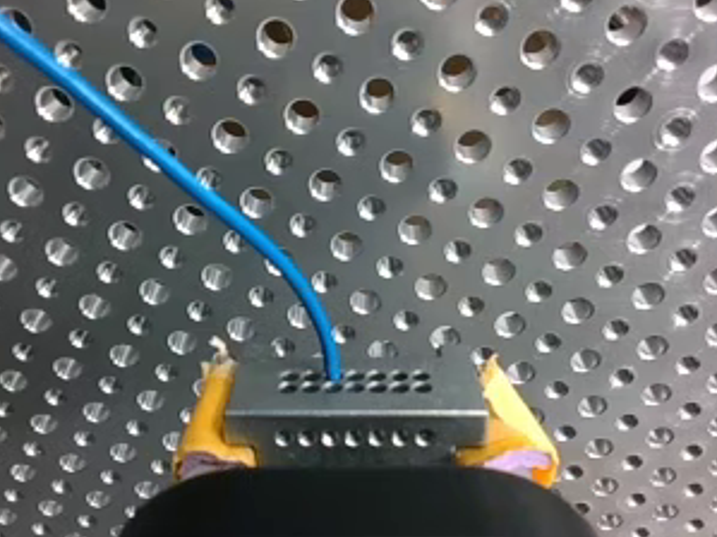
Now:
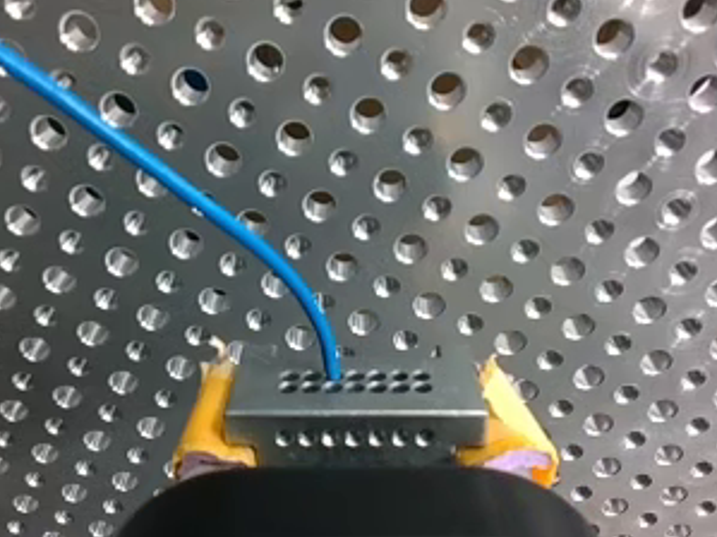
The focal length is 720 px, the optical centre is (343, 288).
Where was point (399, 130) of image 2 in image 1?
[408, 111]
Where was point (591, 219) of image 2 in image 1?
[595, 205]
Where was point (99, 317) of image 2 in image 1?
[101, 290]
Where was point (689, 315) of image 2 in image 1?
[687, 302]
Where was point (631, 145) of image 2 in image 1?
[639, 132]
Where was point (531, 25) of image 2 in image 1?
[544, 9]
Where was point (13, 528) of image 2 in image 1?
[10, 496]
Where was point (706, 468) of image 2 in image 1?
[695, 451]
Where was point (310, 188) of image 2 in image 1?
[317, 166]
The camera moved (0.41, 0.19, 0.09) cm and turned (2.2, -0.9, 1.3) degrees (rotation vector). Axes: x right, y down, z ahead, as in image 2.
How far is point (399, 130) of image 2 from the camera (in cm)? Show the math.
In image 1: (408, 111)
Lens distortion: small
Corrected for the turn = (408, 111) rotated by (-2.2, 0.9, -1.3) degrees = (415, 138)
Parallax in x = 415 - 399 = 16 px
Pixels from centre = 415 - 343 = 72 px
Depth = (focal length * move right - pixels from centre * move ahead) / parallax = (720 * 0.41 - 72 * 0.09) / 16 = (295.2 - 6.48) / 16 = 288.72 / 16 = 18.0 cm
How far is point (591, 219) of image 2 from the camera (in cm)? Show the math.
In image 1: (595, 205)
Lens distortion: small
Corrected for the turn = (595, 205) rotated by (-2.2, 0.9, -1.3) degrees = (605, 227)
Parallax in x = 605 - 591 = 14 px
Pixels from centre = 605 - 343 = 262 px
Depth = (focal length * move right - pixels from centre * move ahead) / parallax = (720 * 0.41 - 262 * 0.09) / 14 = (295.2 - 23.58) / 14 = 271.62 / 14 = 19.4 cm
